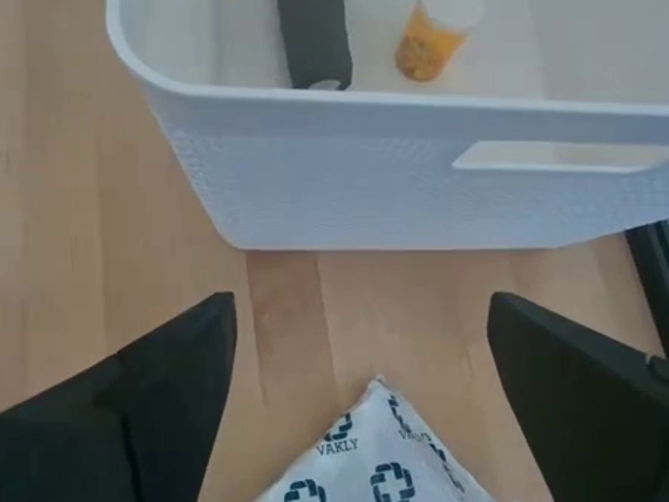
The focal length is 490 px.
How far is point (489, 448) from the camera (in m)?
0.315
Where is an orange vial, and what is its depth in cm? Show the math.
Pixel: (450, 8)
Edge pixels: (411, 15), (467, 35)
Apparent span = √((467 − 411)² + (35 − 15)²) = 59 px
True span ≈ 4.2 cm
Distance from the camera = focal length × true span / apparent span = 490 × 4.2 / 59 = 34.9 cm
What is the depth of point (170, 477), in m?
0.077
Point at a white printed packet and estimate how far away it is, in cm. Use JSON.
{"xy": [379, 465], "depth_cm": 27.0}
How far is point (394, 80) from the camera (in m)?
0.377
